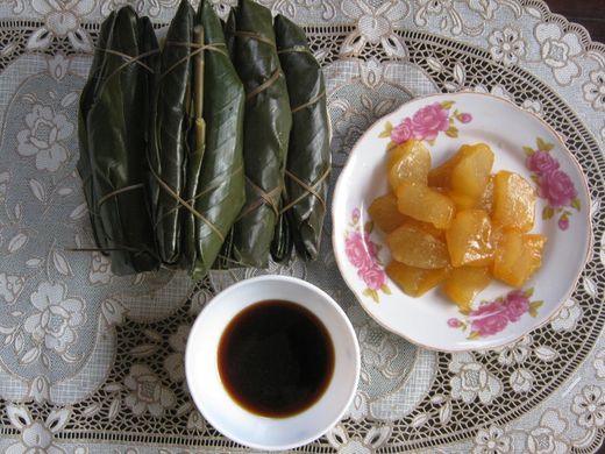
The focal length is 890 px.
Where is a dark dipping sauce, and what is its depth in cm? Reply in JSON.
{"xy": [276, 359], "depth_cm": 57.8}
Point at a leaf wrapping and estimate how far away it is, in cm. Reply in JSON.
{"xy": [120, 144], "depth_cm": 55.3}
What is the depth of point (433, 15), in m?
0.62
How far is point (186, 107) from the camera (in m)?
0.55
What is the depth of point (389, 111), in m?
0.62
